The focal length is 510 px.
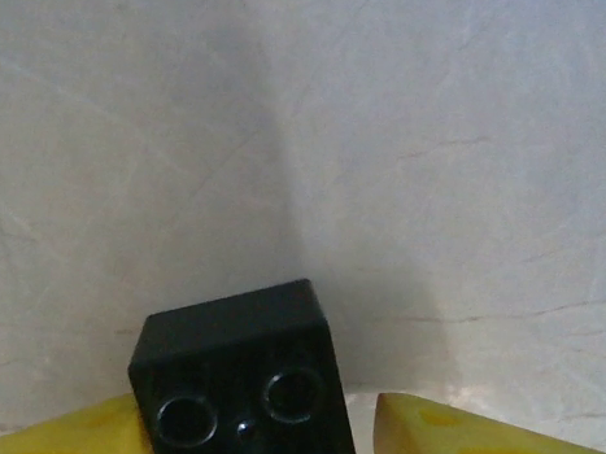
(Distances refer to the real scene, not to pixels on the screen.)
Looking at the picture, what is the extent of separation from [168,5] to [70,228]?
4.1cm

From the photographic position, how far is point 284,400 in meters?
0.080

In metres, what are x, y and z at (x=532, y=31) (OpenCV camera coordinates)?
(0.039, -0.034, 0.091)

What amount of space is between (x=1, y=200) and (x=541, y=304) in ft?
0.337

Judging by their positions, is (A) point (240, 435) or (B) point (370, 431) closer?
(A) point (240, 435)

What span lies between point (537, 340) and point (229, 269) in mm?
64

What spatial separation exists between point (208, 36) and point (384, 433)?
0.237 ft

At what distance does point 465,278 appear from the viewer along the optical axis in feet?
0.328

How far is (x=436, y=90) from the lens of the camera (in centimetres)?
9.0

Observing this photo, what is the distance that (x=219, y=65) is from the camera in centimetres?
8.4

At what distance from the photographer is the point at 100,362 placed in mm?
94

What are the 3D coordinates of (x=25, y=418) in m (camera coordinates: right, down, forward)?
(-0.054, 0.037, 0.094)

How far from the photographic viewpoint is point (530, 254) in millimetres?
101

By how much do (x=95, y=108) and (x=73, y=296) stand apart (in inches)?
1.34

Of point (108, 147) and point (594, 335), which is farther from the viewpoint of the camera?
point (594, 335)

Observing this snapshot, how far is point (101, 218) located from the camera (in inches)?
3.44

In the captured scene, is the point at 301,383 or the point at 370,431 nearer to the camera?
the point at 301,383

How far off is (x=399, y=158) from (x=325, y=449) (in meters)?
0.051

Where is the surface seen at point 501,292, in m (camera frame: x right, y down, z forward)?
(0.038, 0.013, 0.102)

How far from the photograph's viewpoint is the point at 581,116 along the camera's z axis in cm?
9.6

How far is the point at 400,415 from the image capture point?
0.262 feet
